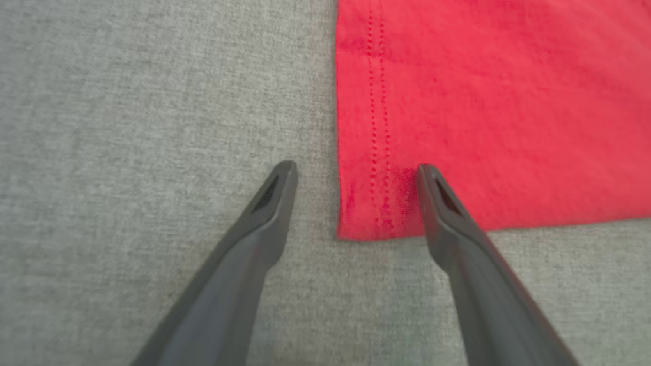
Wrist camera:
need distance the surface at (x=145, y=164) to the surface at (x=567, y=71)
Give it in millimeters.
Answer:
About 164 millimetres
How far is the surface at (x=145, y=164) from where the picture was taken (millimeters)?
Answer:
About 90 millimetres
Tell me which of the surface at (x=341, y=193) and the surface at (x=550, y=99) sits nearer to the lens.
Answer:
The surface at (x=341, y=193)
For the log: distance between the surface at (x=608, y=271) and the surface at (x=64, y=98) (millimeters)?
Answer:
About 188 millimetres
